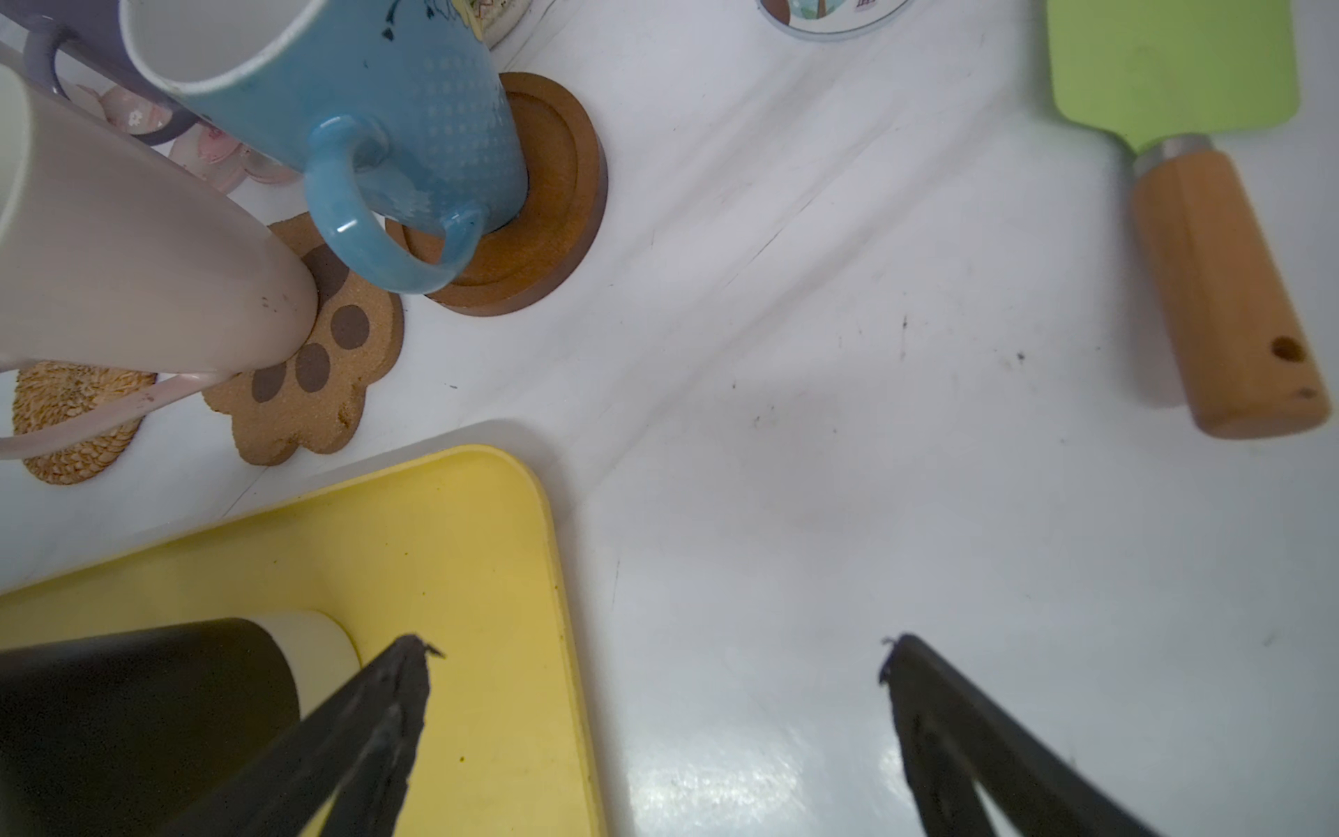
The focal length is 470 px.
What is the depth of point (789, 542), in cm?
16.8
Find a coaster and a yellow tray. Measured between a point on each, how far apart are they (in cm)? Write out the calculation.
Coaster: at (527, 254), depth: about 20.5 cm
Yellow tray: at (420, 547), depth: about 19.9 cm
Offset across the image: about 12.6 cm
Depth offset = 20.5 - 19.9 = 0.6 cm
Straight-line distance = sqrt(offset across the image^2 + depth offset^2) = sqrt(12.6^2 + 0.6^2) = 12.6 cm
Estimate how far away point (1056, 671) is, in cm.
14.4
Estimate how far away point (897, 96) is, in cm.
18.6
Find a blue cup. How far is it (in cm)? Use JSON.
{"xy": [360, 88], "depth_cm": 12.3}
